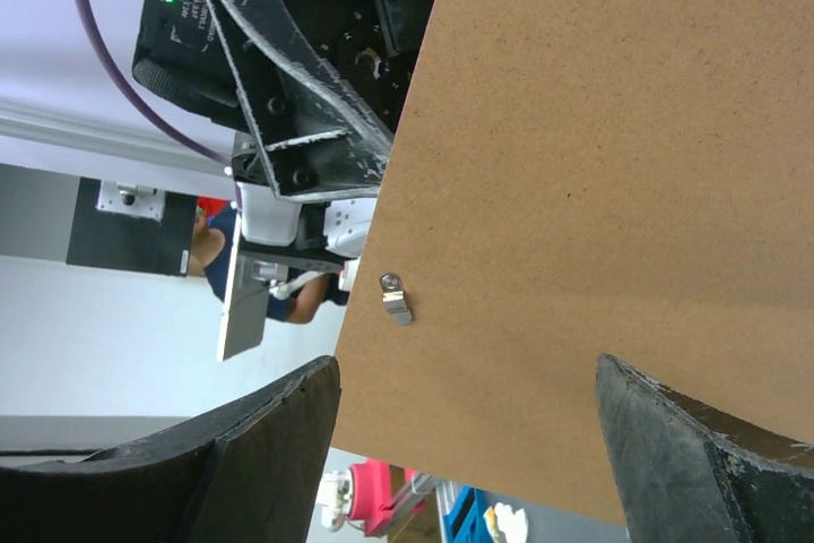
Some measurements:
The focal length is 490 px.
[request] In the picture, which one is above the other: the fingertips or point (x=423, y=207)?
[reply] Point (x=423, y=207).
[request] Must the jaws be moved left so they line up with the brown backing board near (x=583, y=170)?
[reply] No.
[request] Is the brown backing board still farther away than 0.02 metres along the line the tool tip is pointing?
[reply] Yes.
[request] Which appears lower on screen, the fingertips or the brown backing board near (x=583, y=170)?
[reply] The fingertips.
